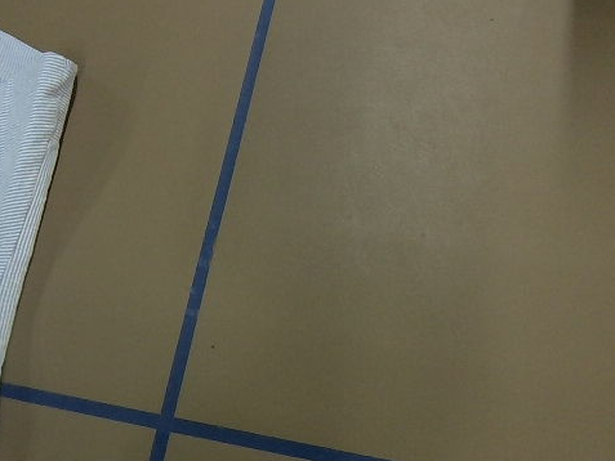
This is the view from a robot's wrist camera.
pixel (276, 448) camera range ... 39.8 centimeters.
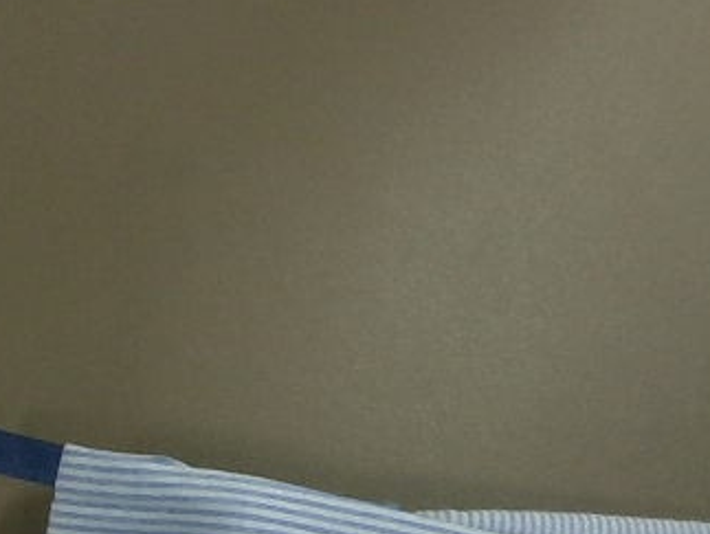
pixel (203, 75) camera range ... 28.1 centimeters.
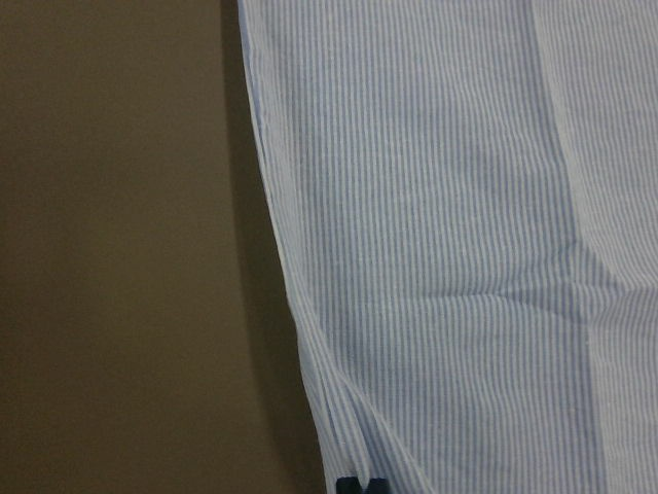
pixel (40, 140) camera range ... 18.2 centimeters.
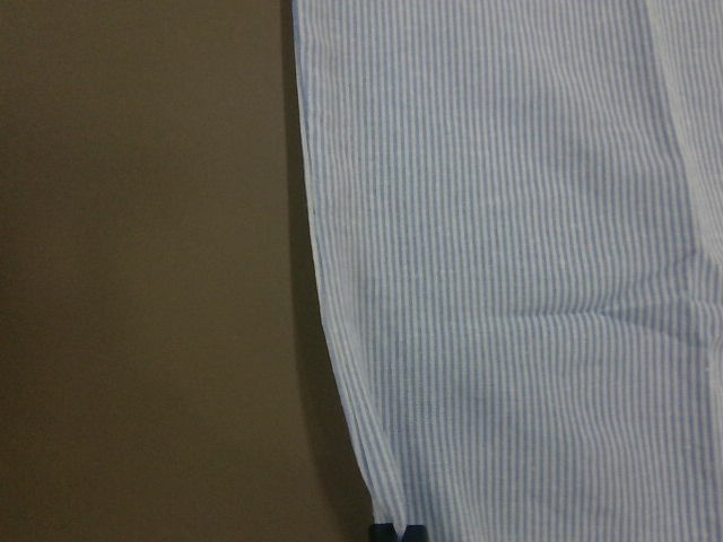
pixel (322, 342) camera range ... 17.1 centimeters.
